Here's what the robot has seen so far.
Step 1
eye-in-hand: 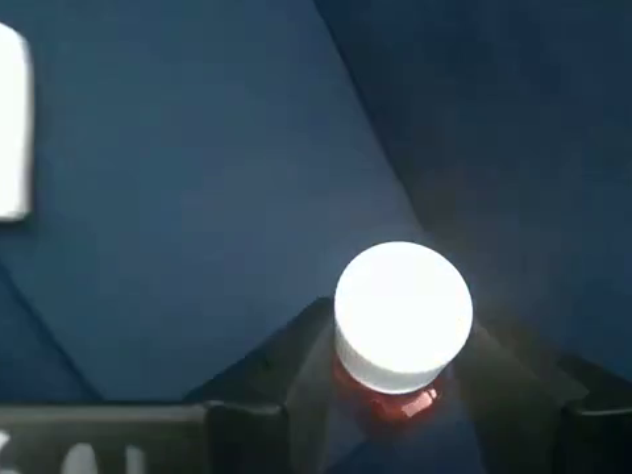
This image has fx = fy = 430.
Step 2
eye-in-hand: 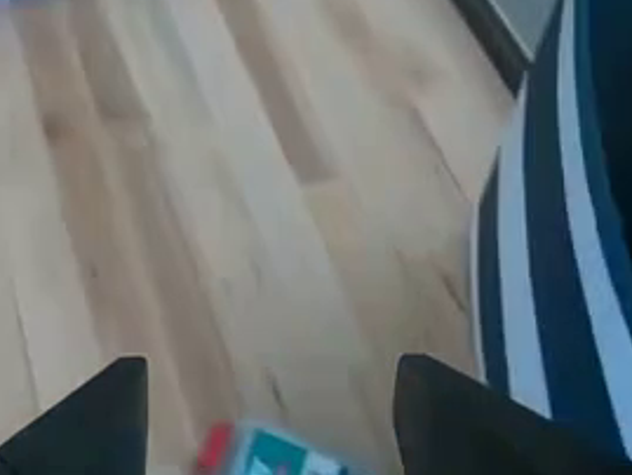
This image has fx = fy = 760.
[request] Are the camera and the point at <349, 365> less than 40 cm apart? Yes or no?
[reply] No.
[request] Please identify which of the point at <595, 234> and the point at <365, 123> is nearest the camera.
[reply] The point at <595, 234>.
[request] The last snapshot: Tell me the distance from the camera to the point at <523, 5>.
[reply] Roughly 75.7 cm.
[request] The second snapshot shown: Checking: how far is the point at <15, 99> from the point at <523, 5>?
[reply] Roughly 47.9 cm.
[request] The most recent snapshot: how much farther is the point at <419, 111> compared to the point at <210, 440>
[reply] Roughly 23.6 cm.
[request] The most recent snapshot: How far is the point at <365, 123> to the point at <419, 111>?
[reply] Roughly 5.2 cm.
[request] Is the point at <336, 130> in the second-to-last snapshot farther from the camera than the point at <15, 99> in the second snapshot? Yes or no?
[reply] No.
